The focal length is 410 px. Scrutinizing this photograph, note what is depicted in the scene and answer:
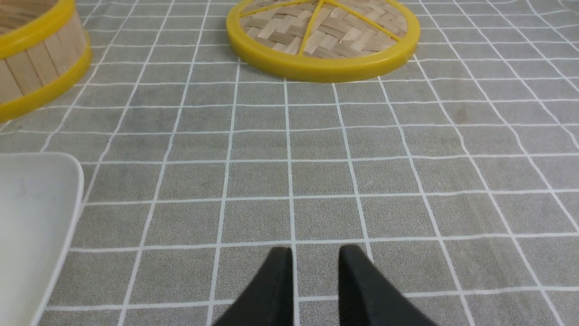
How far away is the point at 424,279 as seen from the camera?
0.800ft

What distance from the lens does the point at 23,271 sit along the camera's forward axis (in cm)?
23.9

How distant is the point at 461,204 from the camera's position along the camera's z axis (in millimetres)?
287

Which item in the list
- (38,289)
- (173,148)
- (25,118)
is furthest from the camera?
(25,118)

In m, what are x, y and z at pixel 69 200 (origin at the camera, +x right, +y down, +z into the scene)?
(-0.145, 0.019, 0.262)

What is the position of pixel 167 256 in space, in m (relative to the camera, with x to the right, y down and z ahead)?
(-0.081, 0.054, 0.255)

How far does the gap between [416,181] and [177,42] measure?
0.32m

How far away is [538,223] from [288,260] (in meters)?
0.23

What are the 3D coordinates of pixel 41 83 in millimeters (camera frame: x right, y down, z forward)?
(-230, -78, 369)

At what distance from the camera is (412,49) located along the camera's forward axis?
0.43m

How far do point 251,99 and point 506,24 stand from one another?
342 millimetres

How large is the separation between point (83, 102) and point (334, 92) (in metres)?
0.23

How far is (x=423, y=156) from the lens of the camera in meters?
0.33

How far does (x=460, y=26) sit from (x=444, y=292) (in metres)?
0.38

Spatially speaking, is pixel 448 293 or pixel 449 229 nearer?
pixel 448 293

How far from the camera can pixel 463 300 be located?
0.23 meters

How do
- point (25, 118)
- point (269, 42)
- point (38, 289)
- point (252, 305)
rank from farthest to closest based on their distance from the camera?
point (269, 42) > point (25, 118) > point (38, 289) > point (252, 305)

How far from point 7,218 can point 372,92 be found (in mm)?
309

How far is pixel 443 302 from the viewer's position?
0.23m

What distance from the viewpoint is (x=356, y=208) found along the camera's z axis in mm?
286

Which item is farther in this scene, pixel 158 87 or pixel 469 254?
pixel 158 87

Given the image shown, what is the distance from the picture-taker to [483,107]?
1.227 ft

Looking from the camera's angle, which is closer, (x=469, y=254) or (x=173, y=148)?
(x=469, y=254)
